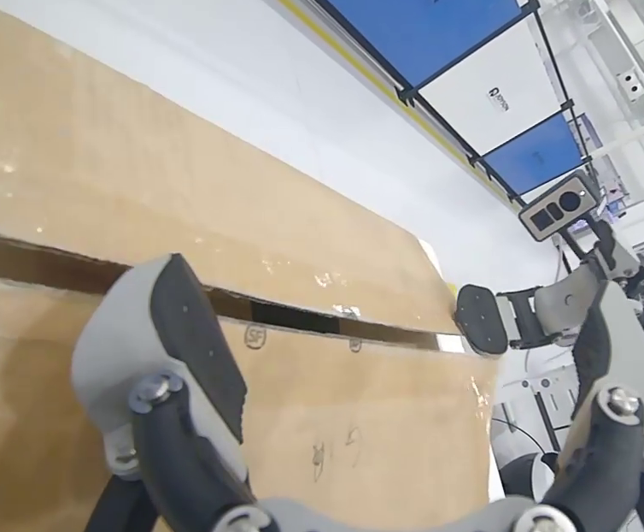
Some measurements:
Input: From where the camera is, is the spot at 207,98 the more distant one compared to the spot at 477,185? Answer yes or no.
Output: No
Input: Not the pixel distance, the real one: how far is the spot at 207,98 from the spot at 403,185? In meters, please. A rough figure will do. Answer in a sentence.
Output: In the real scene, the spot at 207,98 and the spot at 403,185 are separated by 1.4 m, point to point.
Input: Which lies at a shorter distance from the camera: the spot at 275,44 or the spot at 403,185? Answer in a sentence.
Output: Depth-wise, of the spot at 275,44 and the spot at 403,185, the nearer is the spot at 275,44.
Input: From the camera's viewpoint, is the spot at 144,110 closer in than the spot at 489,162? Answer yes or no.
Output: Yes
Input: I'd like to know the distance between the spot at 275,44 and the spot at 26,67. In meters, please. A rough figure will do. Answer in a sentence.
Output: The direct distance between the spot at 275,44 and the spot at 26,67 works out to 2.1 m.
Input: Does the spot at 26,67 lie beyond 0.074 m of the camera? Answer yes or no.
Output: Yes
